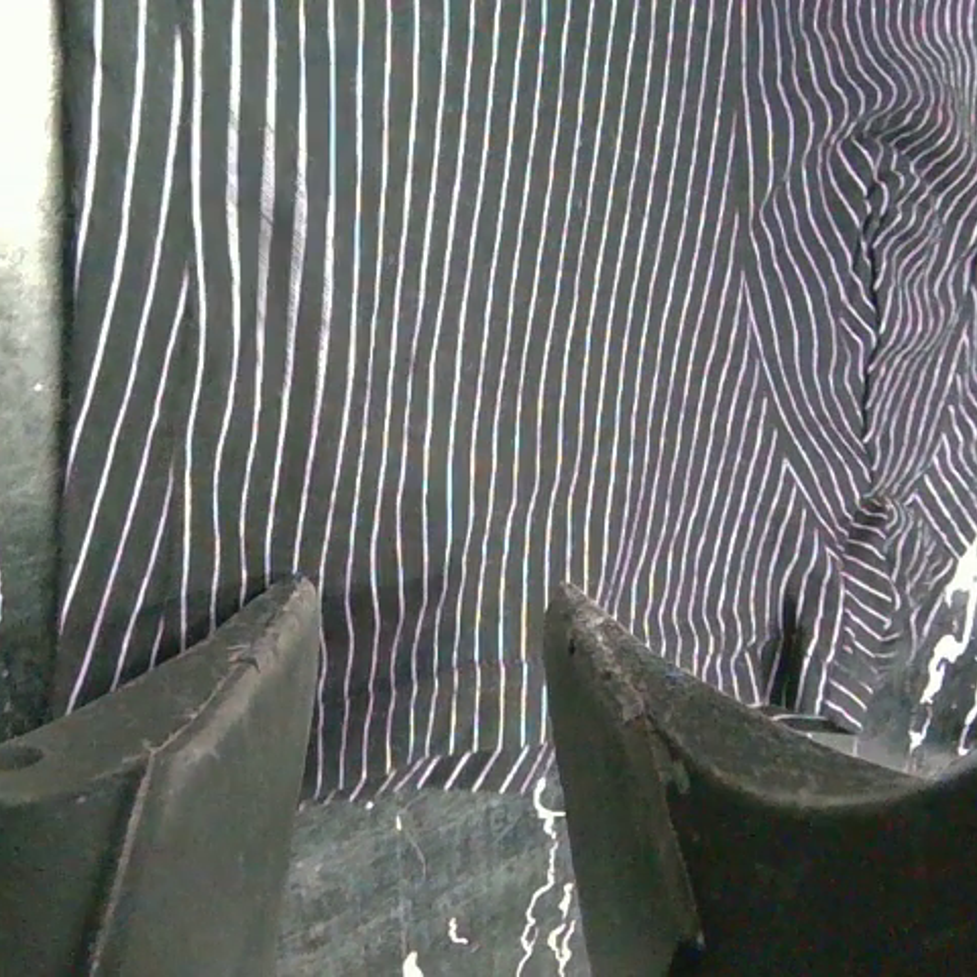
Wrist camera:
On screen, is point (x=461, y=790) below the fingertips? yes
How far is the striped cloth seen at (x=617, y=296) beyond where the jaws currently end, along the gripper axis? approximately 6.1 centimetres
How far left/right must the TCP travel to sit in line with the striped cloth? right 3.8 centimetres
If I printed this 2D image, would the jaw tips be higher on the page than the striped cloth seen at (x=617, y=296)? no
